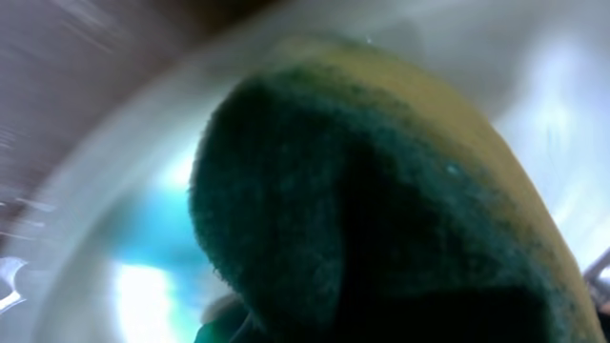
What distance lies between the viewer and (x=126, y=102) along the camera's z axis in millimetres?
55

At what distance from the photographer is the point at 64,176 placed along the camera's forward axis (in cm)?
6.0

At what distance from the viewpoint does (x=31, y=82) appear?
4.8cm

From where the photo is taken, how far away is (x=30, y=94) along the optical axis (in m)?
0.049

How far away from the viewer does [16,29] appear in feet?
0.144

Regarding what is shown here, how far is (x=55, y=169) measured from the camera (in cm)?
5.8

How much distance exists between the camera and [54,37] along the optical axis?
0.150ft

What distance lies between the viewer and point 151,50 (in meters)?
0.051

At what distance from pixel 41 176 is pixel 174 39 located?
1.47 inches

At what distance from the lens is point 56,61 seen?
48 mm

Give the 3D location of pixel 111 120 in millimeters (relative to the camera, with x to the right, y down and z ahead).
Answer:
(-36, -10, 56)

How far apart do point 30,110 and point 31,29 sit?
0.013m

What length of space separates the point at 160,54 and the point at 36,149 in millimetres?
28

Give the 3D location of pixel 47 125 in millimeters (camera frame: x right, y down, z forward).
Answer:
(-44, -8, 53)

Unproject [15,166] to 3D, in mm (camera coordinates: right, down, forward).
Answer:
(-52, -1, 55)
